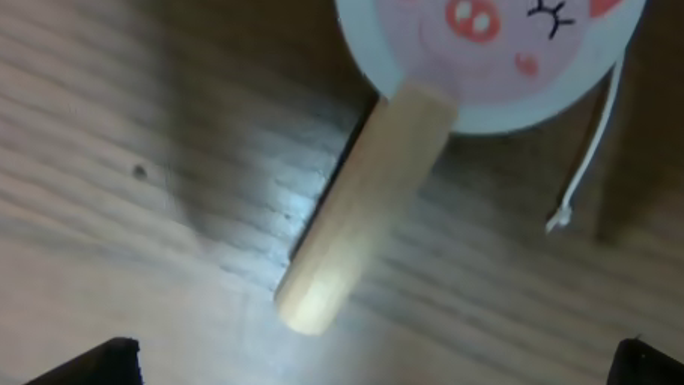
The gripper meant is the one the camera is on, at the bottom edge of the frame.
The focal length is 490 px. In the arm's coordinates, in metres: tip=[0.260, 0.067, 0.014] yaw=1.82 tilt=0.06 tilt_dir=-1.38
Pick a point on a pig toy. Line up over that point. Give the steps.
Pig toy: pixel (492, 12)
Where the gripper would land: (370, 283)
Gap right in the image ~ 0.019 m
Gap up in the image ~ 0.064 m
Image right, in the arm's axes = (cos(yaw), sin(yaw)) = (cos(1.82), sin(1.82)) = (-0.247, 0.969)
Image up, in the arm's axes = (-sin(yaw), cos(yaw)) = (-0.969, -0.247)
Move = gap right * image right + gap up * image up = 0.019 * (-0.247, 0.969) + 0.064 * (-0.969, -0.247) = (-0.067, 0.003) m
Goal = tip + move = (0.260, 0.067) + (-0.067, 0.003) = (0.193, 0.070) m
Distance to move = sqrt((-0.067)**2 + 0.003**2) = 0.067 m
Already lined up (within 0.02 m)? 0.067 >= 0.02, so no
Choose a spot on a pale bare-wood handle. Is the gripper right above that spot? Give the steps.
Pale bare-wood handle: pixel (364, 208)
Where the gripper would land: (370, 283)
Gap right in the image ~ -0.001 m
Gap up in the image ~ 0.029 m
Image right, in the arm's axes = (cos(yaw), sin(yaw)) = (cos(1.82), sin(1.82)) = (-0.247, 0.969)
Image up, in the arm's axes = (-sin(yaw), cos(yaw)) = (-0.969, -0.247)
Move = gap right * image right + gap up * image up = -0.001 * (-0.247, 0.969) + 0.029 * (-0.969, -0.247) = (-0.028, -0.008) m
Goal = tip + move = (0.260, 0.067) + (-0.028, -0.008) = (0.232, 0.059) m
Distance to move = sqrt((-0.028)**2 + (-0.008)**2) = 0.029 m
Lined up (within 0.02 m)? 0.029 >= 0.02, so no
